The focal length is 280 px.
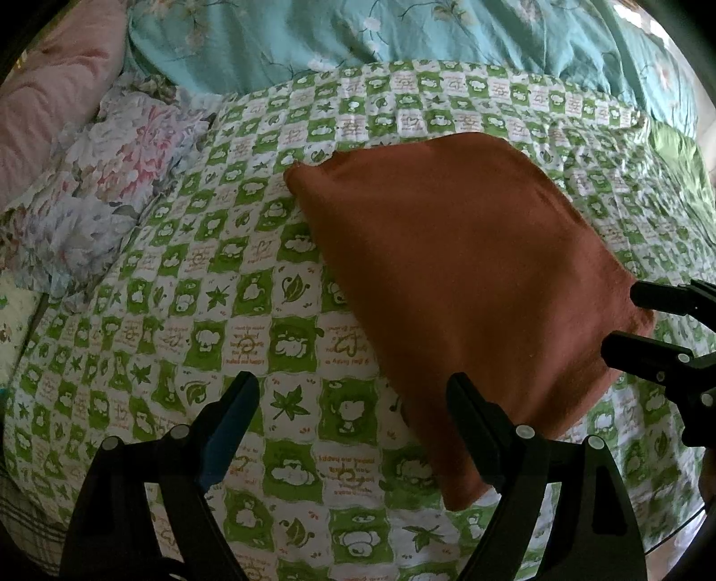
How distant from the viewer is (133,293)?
0.245 meters

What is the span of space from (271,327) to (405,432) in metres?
0.125

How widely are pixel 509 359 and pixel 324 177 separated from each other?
21.8 cm

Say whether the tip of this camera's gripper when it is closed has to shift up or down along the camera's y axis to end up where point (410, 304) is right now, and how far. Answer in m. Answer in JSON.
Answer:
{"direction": "up", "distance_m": 0.032}

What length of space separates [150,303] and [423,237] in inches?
10.75

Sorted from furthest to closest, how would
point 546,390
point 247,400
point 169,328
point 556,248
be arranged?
point 169,328 > point 556,248 > point 546,390 > point 247,400

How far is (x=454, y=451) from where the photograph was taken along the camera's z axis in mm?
123

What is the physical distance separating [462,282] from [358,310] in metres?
0.068

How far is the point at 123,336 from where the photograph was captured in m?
0.219

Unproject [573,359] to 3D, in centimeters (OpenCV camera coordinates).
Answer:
(14.8, 4.0, 13.8)

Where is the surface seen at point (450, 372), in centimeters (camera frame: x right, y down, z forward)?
(5.3, 3.9, 14.0)

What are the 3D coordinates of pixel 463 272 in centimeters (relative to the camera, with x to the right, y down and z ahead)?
(7.1, -1.7, 16.6)

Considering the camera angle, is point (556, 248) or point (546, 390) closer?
point (546, 390)

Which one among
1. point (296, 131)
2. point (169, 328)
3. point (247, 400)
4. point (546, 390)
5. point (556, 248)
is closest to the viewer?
point (247, 400)

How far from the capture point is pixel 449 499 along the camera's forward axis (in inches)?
4.55

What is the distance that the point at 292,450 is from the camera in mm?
158

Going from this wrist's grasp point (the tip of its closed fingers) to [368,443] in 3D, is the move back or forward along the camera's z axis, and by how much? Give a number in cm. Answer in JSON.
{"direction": "forward", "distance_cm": 2.8}

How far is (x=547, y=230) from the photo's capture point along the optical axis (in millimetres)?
177

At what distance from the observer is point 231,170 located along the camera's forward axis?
321 mm

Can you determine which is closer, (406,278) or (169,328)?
(406,278)

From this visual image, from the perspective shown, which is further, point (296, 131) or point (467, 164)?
point (296, 131)

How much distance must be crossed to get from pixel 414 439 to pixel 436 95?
1.400 feet

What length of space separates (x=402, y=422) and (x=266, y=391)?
0.096 m

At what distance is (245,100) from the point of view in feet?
1.170

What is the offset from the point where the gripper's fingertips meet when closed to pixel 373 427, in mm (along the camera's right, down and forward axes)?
(14, 48, 34)

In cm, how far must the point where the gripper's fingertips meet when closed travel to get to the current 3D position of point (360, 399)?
5.4

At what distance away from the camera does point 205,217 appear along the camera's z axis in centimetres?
28.8
